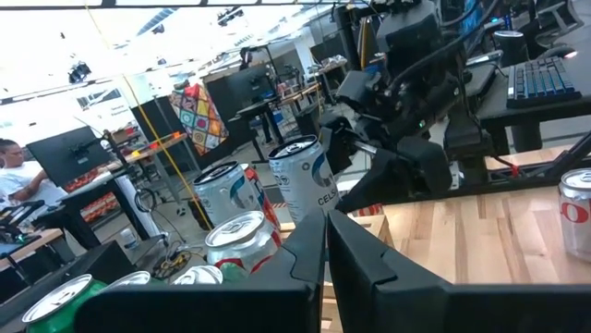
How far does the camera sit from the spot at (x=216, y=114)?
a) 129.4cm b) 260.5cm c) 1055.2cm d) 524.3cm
d) 524.3cm
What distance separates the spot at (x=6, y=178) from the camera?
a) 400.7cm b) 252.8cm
b) 252.8cm
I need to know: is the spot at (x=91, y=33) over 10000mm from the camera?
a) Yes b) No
b) No
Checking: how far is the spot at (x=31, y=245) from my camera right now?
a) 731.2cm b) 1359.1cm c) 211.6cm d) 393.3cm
c) 211.6cm
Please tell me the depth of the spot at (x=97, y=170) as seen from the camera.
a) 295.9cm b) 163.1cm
a) 295.9cm
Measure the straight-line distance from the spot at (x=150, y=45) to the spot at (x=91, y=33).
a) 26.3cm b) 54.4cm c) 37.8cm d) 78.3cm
d) 78.3cm
